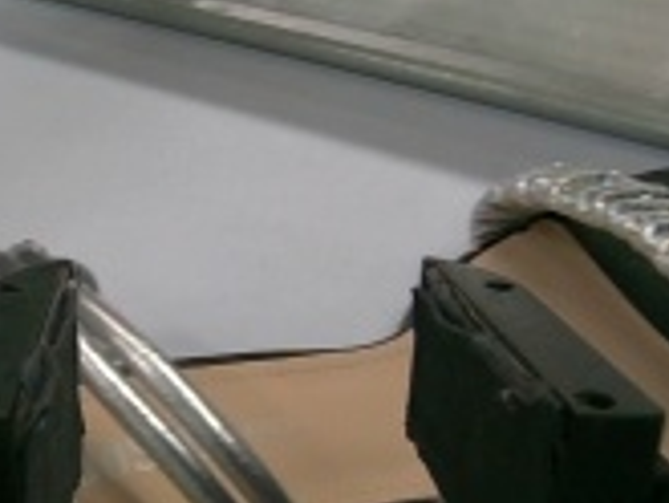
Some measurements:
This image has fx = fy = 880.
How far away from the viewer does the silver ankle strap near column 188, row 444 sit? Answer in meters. The range from the camera to the silver ankle strap near column 188, row 444 is 0.133 m.
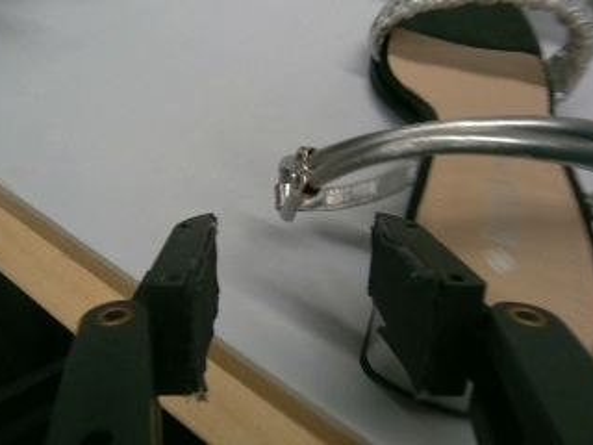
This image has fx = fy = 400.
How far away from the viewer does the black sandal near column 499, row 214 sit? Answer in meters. The range from the camera to the black sandal near column 499, row 214 is 0.149 m.
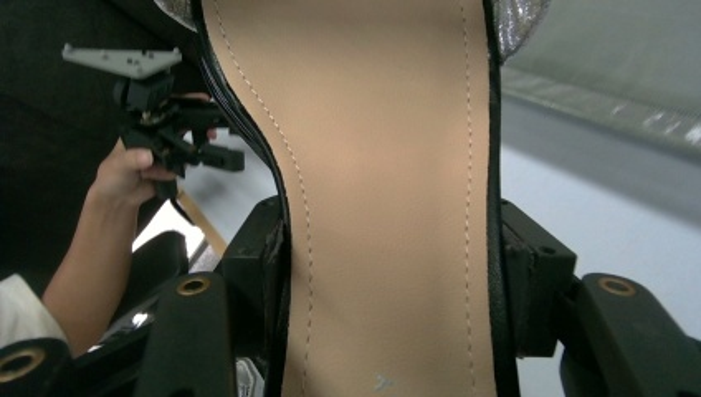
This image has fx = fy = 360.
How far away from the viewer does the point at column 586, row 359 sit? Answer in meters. The range from the camera to the point at column 586, row 359 is 0.064 m.
